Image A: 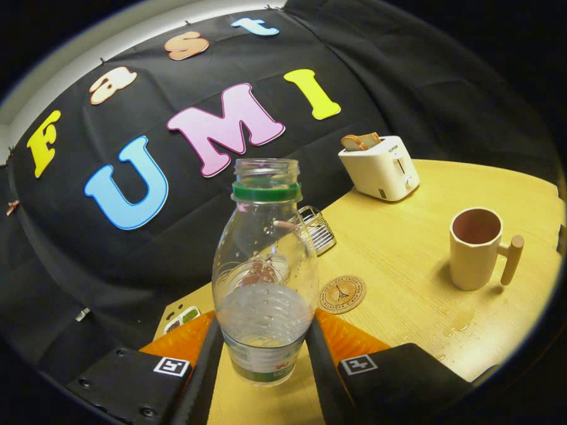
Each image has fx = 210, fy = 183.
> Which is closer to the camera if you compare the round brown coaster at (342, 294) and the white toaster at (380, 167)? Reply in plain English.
The nearer one is the round brown coaster.
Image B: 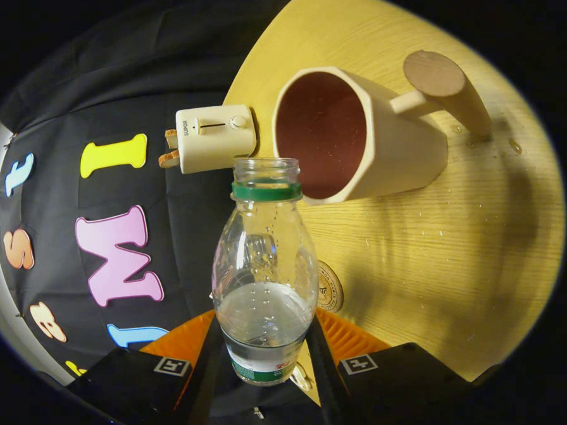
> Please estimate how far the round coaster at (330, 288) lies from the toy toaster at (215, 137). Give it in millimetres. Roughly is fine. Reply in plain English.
My estimate is 380 millimetres.
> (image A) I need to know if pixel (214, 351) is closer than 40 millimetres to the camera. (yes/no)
No
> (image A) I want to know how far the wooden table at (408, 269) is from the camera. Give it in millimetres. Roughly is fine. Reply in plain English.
Roughly 314 millimetres from the viewpoint.
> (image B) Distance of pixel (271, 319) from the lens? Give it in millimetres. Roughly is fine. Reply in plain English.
Depth: 92 millimetres.
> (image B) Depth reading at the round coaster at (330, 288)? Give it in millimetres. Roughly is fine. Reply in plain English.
It's 321 millimetres away.
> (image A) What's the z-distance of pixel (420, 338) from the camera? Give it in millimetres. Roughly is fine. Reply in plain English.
The camera is 177 millimetres from pixel (420, 338).
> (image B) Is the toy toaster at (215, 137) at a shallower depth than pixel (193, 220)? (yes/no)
Yes
